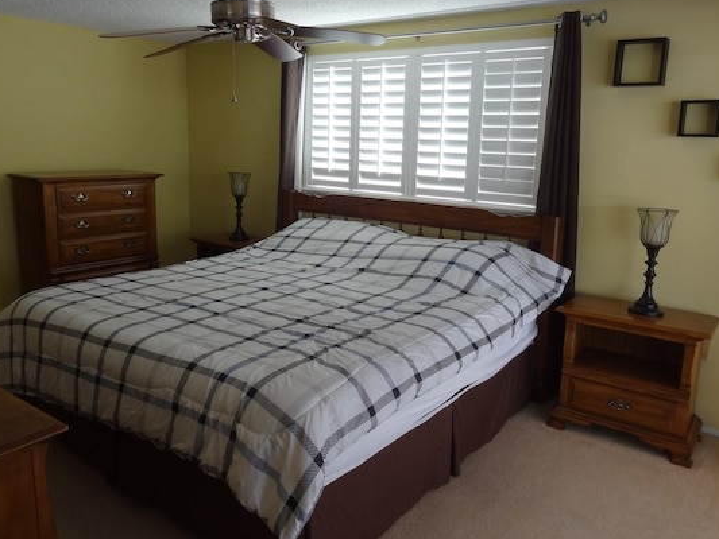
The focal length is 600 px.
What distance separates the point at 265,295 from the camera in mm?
3029

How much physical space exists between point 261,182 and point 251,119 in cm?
53

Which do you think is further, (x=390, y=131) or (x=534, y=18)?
(x=390, y=131)

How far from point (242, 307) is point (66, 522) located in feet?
3.62

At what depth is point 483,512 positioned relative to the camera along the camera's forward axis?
253 cm

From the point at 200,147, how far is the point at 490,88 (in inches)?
108

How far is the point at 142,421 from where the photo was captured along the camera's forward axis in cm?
220

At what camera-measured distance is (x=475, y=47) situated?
143 inches

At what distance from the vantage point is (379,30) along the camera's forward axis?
4.03 meters

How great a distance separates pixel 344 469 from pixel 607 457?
5.23 ft

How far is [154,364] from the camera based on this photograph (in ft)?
7.24

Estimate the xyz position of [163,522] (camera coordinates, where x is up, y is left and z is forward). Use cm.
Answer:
(-101, 78, 241)

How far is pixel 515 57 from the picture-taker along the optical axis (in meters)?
3.51

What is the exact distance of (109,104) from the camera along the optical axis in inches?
185

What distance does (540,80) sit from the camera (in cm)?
345

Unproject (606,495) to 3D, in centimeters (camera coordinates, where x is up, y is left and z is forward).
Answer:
(-99, -108, 269)

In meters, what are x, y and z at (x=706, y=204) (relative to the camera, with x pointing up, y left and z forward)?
(0.34, -1.77, 3.10)

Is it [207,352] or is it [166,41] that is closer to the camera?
[207,352]

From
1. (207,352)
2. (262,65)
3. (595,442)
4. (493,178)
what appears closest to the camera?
(207,352)

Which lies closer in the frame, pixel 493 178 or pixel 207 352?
pixel 207 352

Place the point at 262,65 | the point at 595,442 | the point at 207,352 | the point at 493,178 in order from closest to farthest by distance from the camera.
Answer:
the point at 207,352
the point at 595,442
the point at 493,178
the point at 262,65

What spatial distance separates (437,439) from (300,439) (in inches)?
37.4

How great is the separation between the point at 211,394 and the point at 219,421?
0.33 ft
